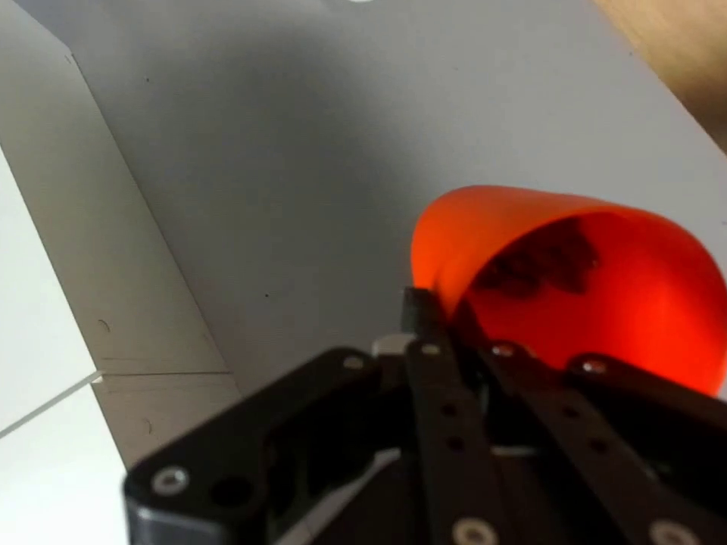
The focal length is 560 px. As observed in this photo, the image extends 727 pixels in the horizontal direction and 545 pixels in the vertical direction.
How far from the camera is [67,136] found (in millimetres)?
671

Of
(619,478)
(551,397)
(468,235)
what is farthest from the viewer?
(468,235)

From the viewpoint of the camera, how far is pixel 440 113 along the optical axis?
0.742 meters

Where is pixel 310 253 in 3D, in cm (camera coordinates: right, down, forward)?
(-7.2, -2.6, 74.7)

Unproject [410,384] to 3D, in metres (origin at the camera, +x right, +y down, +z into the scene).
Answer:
(0.009, 0.022, 0.111)

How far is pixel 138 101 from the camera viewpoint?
2.750ft

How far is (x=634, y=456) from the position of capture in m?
0.090

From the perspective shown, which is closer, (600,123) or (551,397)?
(551,397)

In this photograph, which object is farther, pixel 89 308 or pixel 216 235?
pixel 216 235

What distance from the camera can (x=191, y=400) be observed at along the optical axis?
0.580 metres

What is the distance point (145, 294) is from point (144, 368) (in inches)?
4.89

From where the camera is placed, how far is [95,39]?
0.867m

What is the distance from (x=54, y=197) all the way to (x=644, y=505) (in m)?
0.594

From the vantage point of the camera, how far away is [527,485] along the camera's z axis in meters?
0.091

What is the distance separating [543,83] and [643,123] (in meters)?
0.126

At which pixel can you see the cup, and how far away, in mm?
(652, 302), 187 mm

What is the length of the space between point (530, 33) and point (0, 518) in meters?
0.779

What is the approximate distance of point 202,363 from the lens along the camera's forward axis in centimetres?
66.3
